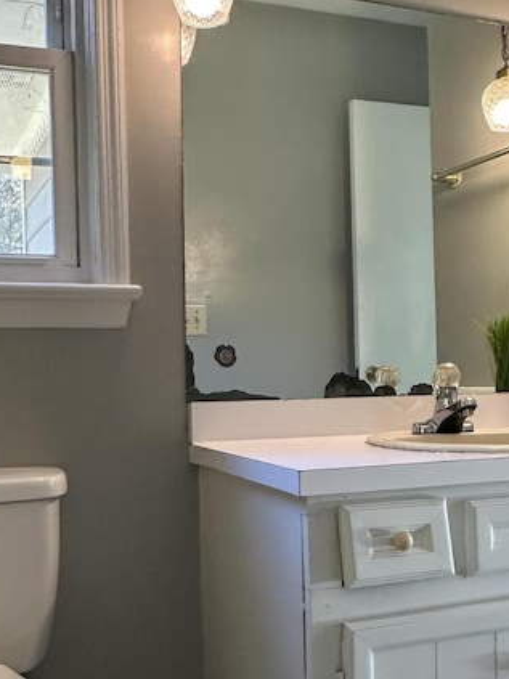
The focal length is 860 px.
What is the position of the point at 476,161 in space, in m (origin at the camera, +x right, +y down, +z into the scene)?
(0.55, -0.44, 2.12)

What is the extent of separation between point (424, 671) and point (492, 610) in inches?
6.0

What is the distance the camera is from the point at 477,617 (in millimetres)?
1358

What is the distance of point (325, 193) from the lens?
1.91 m

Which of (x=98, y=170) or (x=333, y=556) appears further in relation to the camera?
(x=98, y=170)

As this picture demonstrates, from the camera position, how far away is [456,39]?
2.07 meters

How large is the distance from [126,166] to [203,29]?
351 millimetres

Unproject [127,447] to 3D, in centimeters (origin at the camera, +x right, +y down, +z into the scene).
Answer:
(-26, 22, 173)

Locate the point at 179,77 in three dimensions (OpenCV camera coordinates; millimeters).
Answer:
(-155, -542, 1802)

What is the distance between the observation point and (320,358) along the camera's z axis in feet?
6.18

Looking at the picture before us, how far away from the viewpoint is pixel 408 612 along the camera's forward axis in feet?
4.34

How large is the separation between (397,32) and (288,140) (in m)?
0.40

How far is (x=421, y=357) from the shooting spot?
1.99 metres

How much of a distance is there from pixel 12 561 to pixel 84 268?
0.59 meters

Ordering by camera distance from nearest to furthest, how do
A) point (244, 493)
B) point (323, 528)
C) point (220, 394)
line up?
point (323, 528) < point (244, 493) < point (220, 394)

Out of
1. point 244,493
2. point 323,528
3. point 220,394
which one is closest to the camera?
point 323,528

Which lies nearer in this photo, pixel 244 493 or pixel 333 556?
pixel 333 556

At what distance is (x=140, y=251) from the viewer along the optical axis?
1751 millimetres

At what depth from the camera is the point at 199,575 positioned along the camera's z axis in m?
1.77

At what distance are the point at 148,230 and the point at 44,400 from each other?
401mm

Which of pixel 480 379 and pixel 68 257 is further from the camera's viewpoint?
pixel 480 379

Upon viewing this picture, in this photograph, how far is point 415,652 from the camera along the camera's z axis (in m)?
1.32

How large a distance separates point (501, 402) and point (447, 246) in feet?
1.33
